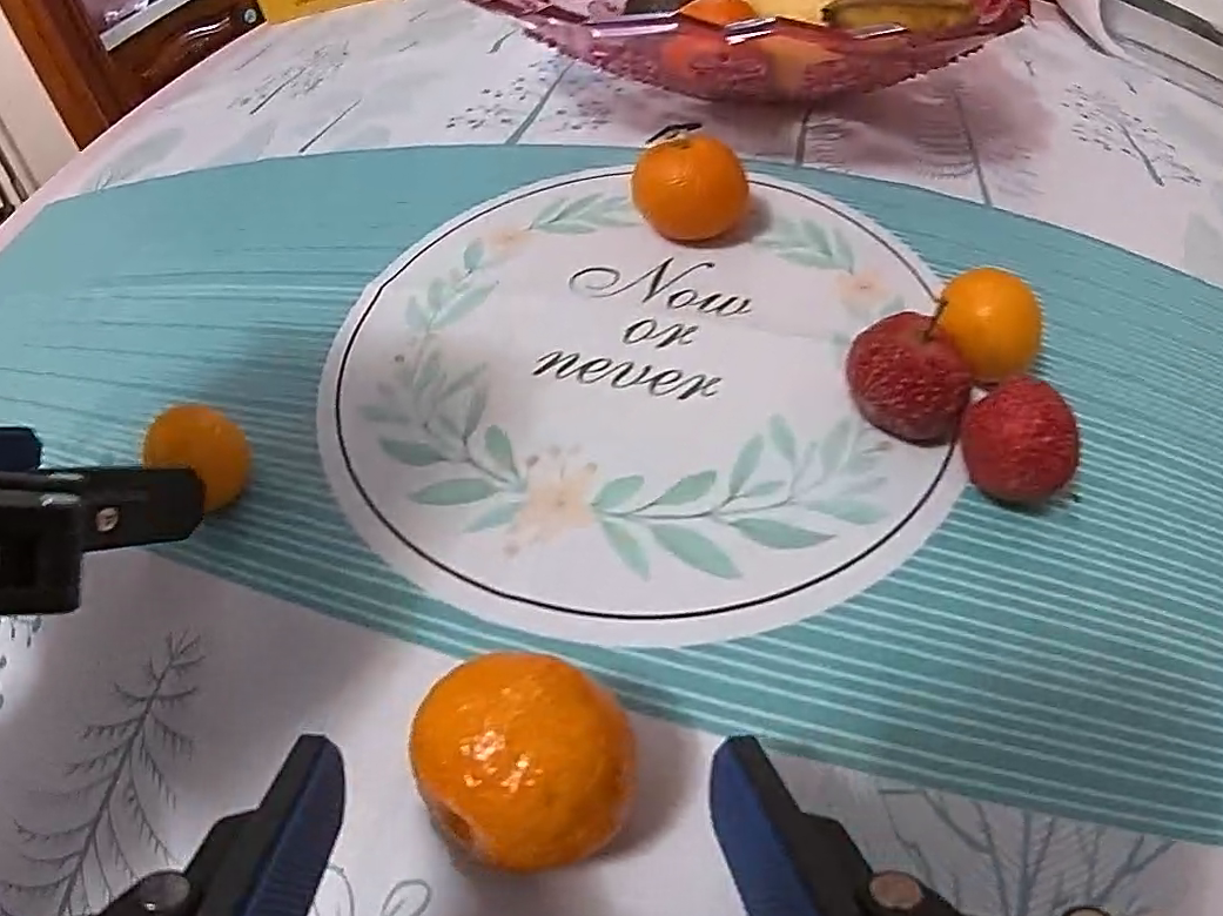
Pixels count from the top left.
If the dimpled mandarin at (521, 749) were picked up and set down at the red apple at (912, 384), it would have traveled across the image to the right.
The dimpled mandarin is the target; the vertical direction the red apple needs to travel in the image is down.
